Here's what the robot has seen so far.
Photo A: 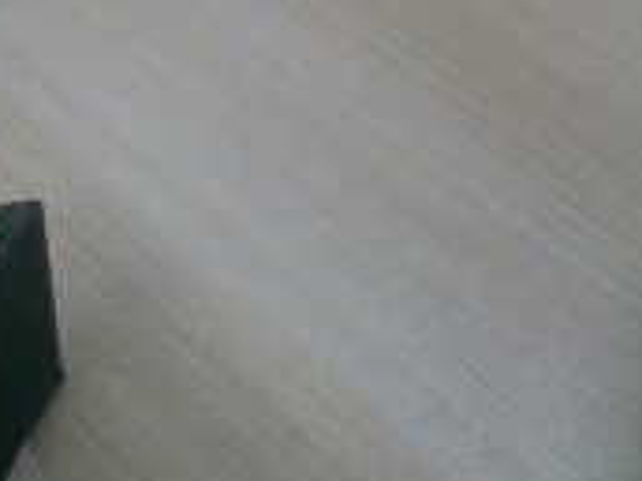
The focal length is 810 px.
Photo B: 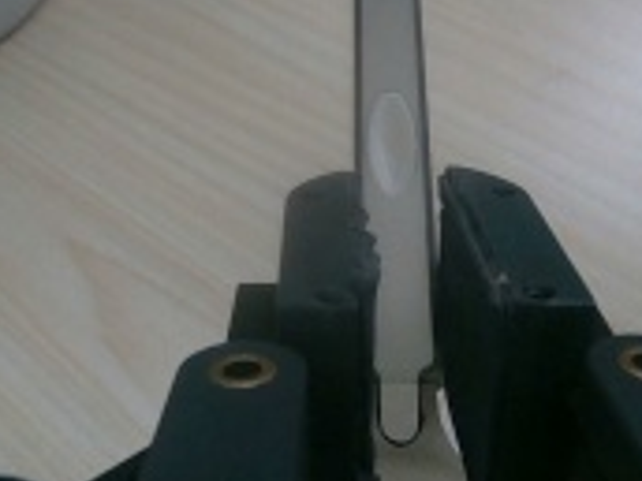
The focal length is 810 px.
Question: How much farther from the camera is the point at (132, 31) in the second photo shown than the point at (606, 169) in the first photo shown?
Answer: 18 cm

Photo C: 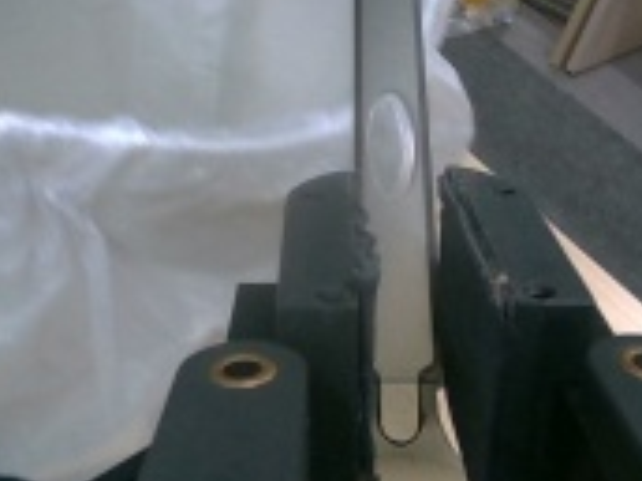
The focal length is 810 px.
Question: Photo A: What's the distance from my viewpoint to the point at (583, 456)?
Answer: 10 cm

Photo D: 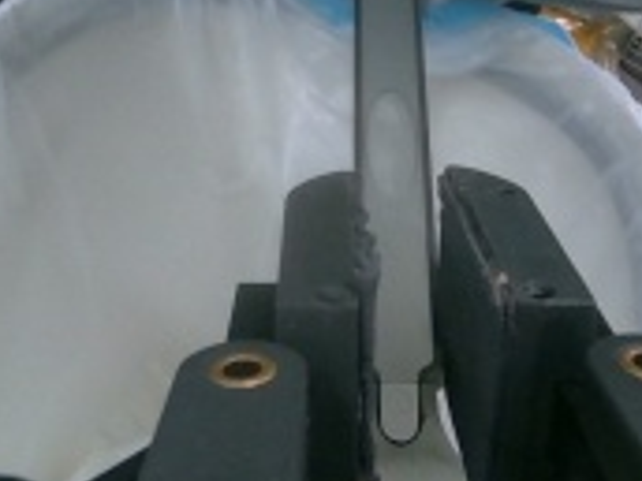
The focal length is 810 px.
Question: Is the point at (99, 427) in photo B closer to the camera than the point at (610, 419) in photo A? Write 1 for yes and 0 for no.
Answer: 0

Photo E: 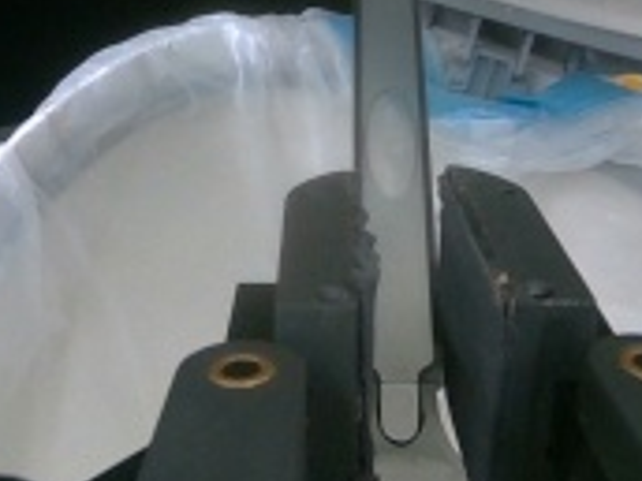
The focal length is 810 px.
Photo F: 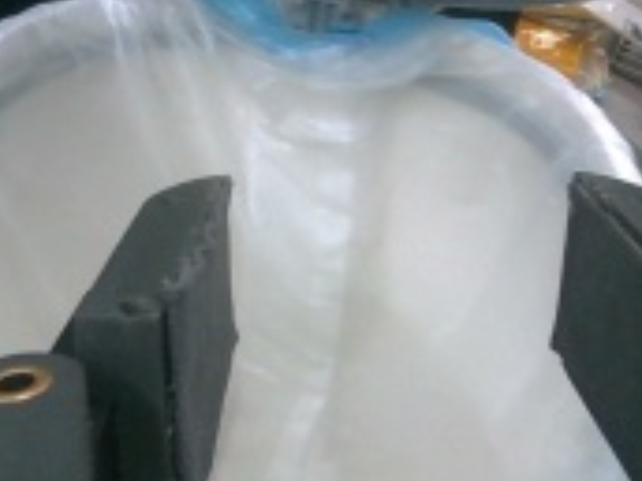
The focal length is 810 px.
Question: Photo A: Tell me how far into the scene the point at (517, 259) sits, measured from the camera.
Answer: 11 cm

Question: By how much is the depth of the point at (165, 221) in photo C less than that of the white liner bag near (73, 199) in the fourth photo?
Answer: 9 cm

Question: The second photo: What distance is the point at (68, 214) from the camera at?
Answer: 24 cm

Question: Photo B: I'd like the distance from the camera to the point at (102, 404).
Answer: 21 cm

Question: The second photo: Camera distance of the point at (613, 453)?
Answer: 6 cm

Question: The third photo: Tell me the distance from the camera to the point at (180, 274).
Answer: 19 cm

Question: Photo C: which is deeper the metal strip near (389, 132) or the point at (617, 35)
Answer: the point at (617, 35)

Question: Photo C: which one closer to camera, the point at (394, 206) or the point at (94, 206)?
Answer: the point at (394, 206)

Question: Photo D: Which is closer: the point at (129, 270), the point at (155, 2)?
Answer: the point at (155, 2)

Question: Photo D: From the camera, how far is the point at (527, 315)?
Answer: 8 cm

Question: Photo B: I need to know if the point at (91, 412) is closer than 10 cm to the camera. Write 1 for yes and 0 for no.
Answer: 0

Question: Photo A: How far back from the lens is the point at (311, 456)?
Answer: 10 cm

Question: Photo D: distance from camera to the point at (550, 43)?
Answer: 24 cm

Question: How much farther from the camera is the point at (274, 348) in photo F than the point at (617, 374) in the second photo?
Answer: 27 cm

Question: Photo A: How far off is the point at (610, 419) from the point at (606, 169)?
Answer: 3 cm

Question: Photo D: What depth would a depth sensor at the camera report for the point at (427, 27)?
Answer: 24 cm

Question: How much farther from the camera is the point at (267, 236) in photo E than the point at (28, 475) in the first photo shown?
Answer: 15 cm

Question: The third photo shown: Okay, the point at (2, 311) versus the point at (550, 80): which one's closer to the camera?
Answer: the point at (2, 311)

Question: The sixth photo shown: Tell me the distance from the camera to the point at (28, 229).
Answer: 26 cm

